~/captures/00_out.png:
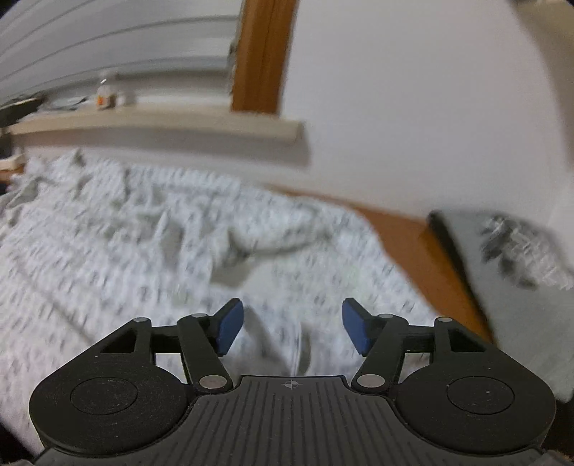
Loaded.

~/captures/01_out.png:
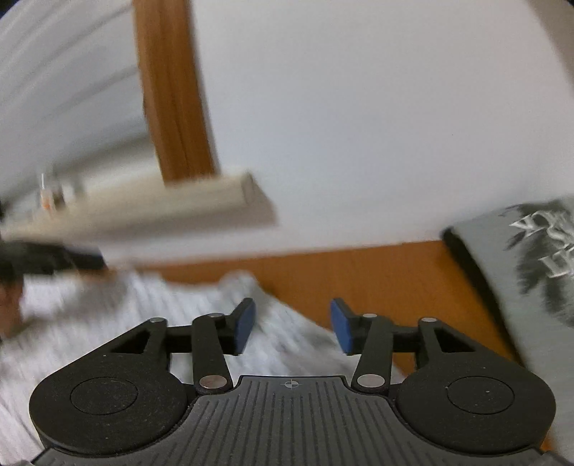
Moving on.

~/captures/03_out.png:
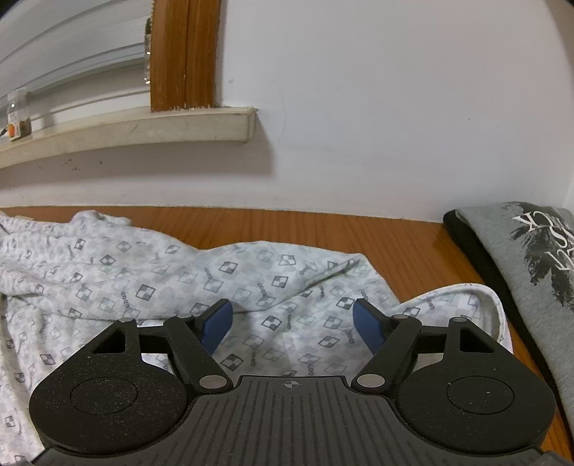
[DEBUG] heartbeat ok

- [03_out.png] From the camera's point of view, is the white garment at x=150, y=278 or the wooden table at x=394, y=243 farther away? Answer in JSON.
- {"value": "wooden table"}
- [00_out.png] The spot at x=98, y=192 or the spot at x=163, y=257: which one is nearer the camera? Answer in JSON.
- {"value": "spot at x=163, y=257"}
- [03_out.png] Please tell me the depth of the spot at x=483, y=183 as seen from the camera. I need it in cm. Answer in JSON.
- {"value_cm": 28.4}
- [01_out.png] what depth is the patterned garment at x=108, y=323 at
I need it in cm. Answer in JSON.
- {"value_cm": 22.7}
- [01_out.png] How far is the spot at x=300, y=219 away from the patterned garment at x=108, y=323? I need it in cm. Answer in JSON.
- {"value_cm": 25.5}
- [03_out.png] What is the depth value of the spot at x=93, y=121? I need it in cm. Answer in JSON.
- {"value_cm": 21.7}
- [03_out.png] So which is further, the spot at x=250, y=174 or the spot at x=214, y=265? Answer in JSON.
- {"value": "spot at x=250, y=174"}
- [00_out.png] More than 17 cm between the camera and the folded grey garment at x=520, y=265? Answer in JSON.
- {"value": true}
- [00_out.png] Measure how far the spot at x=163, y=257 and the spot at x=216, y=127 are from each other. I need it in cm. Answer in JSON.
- {"value_cm": 22.4}
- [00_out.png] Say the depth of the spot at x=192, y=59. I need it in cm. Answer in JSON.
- {"value_cm": 38.3}
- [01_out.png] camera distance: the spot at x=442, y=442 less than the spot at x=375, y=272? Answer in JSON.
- {"value": true}
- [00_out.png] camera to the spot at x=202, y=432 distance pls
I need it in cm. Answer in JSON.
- {"value_cm": 3.8}
